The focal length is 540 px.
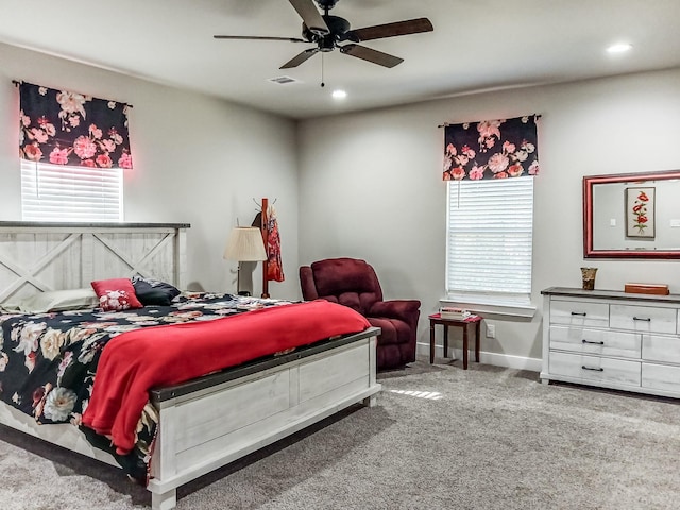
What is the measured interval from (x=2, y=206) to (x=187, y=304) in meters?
1.49

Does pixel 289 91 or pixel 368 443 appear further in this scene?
pixel 289 91

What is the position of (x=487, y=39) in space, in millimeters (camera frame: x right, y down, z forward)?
(1036, -1515, 3781)

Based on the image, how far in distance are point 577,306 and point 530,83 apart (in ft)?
6.74

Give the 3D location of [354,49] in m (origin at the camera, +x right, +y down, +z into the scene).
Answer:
(0.08, -1.22, 3.18)

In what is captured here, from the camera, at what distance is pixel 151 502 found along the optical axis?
100 inches

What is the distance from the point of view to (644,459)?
3.05m

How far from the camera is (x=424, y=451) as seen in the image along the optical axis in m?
3.15

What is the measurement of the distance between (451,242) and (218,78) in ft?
9.08

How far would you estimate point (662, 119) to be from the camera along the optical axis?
4.42 metres

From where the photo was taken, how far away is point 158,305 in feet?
13.6

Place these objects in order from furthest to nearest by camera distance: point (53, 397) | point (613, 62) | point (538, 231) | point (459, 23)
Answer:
point (538, 231) → point (613, 62) → point (459, 23) → point (53, 397)

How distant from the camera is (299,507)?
8.20 ft

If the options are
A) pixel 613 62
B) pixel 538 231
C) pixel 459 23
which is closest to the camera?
pixel 459 23

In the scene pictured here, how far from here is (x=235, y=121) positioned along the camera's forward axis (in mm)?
5688

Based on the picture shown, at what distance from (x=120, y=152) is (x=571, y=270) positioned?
4.09 metres

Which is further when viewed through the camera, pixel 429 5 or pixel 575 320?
pixel 575 320

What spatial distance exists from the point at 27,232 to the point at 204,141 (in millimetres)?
1952

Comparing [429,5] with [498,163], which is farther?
[498,163]

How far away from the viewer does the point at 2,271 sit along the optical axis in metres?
3.81

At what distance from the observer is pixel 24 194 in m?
4.05

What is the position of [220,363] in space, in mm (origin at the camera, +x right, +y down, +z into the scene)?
(-610, 555, 2738)

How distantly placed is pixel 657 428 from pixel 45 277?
4.45m
